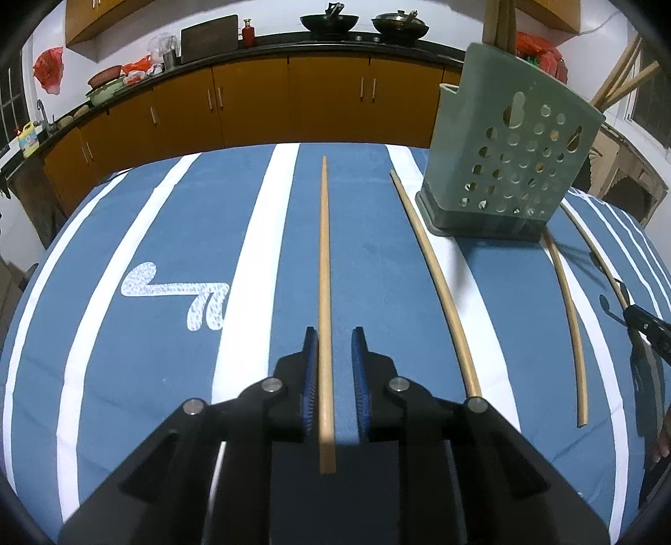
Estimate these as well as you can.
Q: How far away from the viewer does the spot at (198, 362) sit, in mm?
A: 120 millimeters or so.
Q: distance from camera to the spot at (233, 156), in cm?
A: Roughly 26.8 centimeters.
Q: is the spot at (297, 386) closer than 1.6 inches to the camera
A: nope
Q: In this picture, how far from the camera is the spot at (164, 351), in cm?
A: The camera is 12.1 centimeters from the spot at (164, 351).
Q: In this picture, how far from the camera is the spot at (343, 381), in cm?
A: It's 11.8 centimeters away.
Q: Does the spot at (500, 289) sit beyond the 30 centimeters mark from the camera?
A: nope
